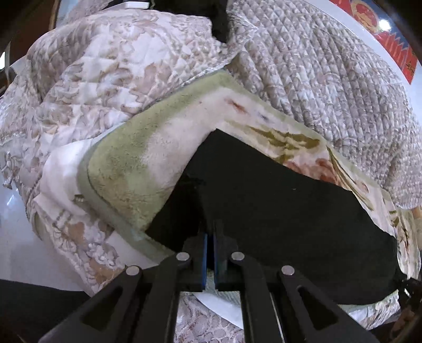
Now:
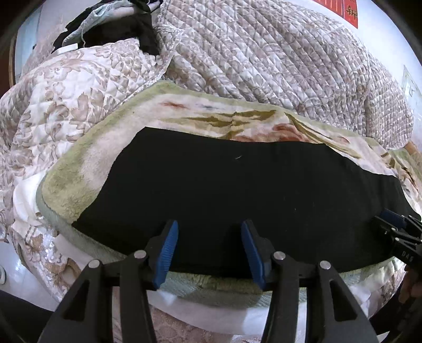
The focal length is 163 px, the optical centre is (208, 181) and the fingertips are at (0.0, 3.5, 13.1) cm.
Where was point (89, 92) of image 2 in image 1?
[158, 64]
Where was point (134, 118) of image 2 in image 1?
[201, 109]
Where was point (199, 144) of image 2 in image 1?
[264, 165]
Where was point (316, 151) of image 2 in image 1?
[346, 199]
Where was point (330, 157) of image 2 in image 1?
[354, 207]
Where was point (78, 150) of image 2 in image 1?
[139, 130]
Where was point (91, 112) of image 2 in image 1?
[156, 86]
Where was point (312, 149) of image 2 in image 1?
[344, 196]
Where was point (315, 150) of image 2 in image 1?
[346, 197]
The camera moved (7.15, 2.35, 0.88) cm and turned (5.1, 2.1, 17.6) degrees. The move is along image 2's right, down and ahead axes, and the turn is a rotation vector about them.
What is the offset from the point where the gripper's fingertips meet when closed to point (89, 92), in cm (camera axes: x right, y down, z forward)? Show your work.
Same point in image 1: (158, 64)
Lens distortion: too large to triangulate
Depth by eye ≈ 18.0 cm
Right of the camera ≈ -19.4 cm
Down from the camera ≈ -14.4 cm
Offset = (right, down, depth) − fingertips = (-19.4, -14.4, 18.0) − (0.0, 3.5, 13.1) = (-19.4, -17.9, 4.9) cm
Between the fingers? no
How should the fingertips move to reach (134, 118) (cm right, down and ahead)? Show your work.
Same point in image 1: (201, 109)
Lens distortion: too large to triangulate
Depth by eye ≈ 23.0 cm
Right of the camera ≈ -12.0 cm
Down from the camera ≈ -10.2 cm
Offset = (right, down, depth) − fingertips = (-12.0, -10.2, 23.0) − (0.0, 3.5, 13.1) = (-12.0, -13.7, 9.9) cm
Between the fingers? no
